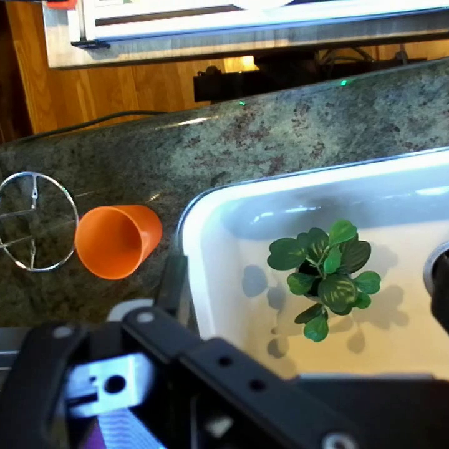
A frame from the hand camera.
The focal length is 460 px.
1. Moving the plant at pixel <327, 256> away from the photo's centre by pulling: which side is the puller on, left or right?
right
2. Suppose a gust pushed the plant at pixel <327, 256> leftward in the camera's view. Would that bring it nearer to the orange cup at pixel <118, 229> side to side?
yes
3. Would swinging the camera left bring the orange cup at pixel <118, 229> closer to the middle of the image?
yes
